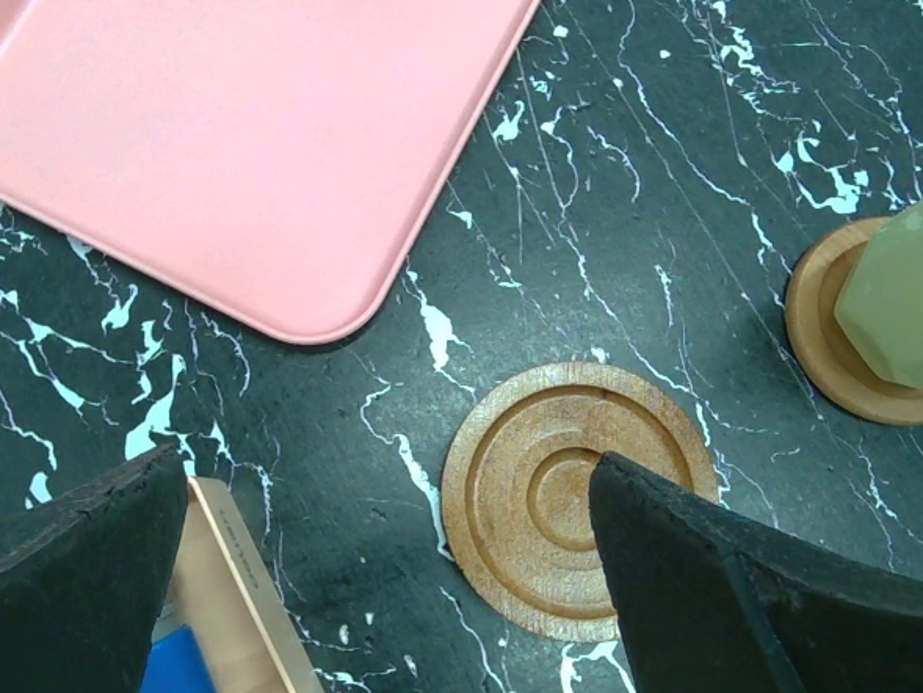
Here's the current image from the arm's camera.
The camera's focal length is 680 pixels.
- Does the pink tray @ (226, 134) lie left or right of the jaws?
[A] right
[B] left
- B
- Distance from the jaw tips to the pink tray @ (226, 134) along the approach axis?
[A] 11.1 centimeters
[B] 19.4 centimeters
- B
